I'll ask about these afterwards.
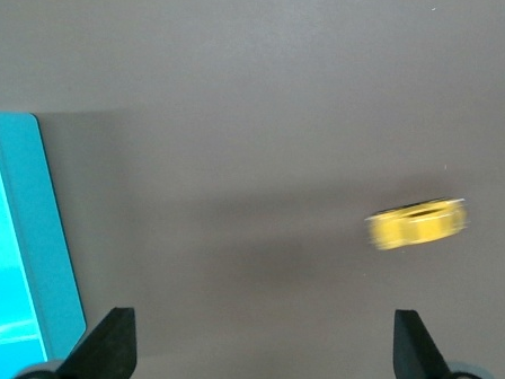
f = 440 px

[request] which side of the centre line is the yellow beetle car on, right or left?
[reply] right
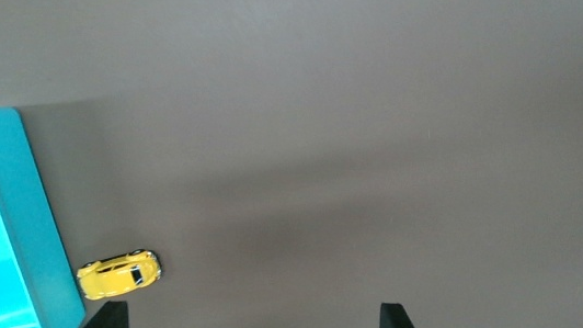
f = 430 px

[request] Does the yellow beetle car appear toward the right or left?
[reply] left
